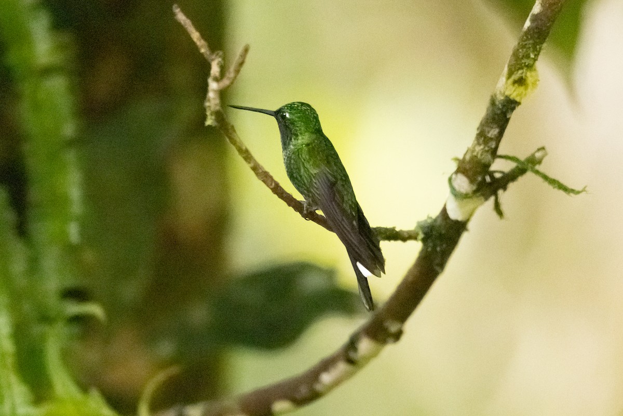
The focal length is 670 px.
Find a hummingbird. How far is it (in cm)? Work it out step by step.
Location: (326, 187)
Opposite edges: (283, 105), (373, 307)
Span in pixels = sqrt((373 - 283)**2 + (307 - 105)**2) = 221 px
Real span ~ 8.8 cm
Depth = focal length * real span / span in pixels = 670 * 8.8 / 221 = 26.7 cm
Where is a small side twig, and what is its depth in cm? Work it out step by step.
Location: (236, 141)
Opposite edges: (173, 6), (390, 240)
Span in pixels = sqrt((390 - 173)**2 + (240 - 6)**2) = 319 px
Real span ~ 11.5 cm
Depth = focal length * real span / span in pixels = 670 * 11.5 / 319 = 24.2 cm
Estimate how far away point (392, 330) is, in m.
0.343
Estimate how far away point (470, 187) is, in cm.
27.9
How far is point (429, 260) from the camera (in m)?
0.302
